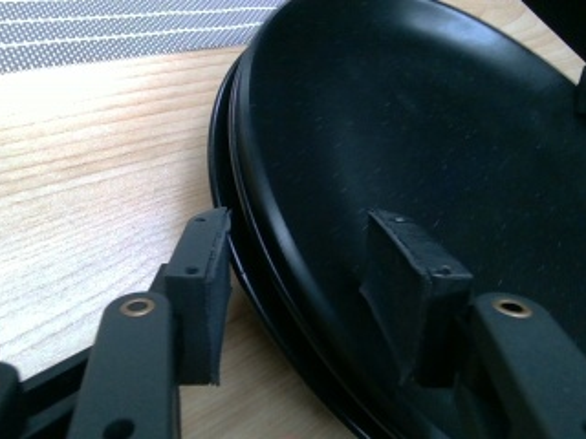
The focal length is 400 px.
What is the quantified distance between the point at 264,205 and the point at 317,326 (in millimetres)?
30

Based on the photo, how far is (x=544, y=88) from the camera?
0.217m

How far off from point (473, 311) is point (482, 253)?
116 millimetres

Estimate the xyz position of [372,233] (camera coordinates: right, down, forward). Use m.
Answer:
(0.019, 0.003, 0.098)

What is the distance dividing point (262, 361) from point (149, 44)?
0.473 feet

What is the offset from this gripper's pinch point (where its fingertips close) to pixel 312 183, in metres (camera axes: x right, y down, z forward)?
(0.005, -0.020, 0.025)

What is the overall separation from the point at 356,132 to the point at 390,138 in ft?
0.063

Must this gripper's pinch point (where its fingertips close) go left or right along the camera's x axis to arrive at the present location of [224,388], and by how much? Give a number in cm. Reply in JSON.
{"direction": "left", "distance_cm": 2.2}

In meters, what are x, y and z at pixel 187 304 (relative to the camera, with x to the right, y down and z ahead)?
(-0.019, 0.015, 0.070)

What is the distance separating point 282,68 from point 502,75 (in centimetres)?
12.9

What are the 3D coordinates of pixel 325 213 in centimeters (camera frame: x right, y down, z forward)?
(1.0, -0.2, 13.3)

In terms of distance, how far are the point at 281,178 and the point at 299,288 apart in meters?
0.048

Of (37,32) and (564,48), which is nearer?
(37,32)

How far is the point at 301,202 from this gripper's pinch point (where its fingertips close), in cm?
1.9

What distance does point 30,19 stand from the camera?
0.154 m

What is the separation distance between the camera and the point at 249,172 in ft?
0.325

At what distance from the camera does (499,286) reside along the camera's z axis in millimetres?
167

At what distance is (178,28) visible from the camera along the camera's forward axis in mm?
188

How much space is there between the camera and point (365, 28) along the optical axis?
0.630 feet

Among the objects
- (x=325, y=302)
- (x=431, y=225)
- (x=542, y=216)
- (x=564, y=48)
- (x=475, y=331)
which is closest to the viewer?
(x=475, y=331)

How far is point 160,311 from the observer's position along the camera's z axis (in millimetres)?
65

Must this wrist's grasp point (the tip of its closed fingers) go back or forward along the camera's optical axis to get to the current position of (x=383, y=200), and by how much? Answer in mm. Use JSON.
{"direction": "forward", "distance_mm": 50}

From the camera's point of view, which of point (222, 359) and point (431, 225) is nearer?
point (222, 359)

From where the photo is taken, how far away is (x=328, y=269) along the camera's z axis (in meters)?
0.111

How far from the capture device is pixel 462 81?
8.45 inches

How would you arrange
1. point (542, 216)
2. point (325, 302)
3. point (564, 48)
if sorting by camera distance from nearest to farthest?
point (325, 302), point (542, 216), point (564, 48)
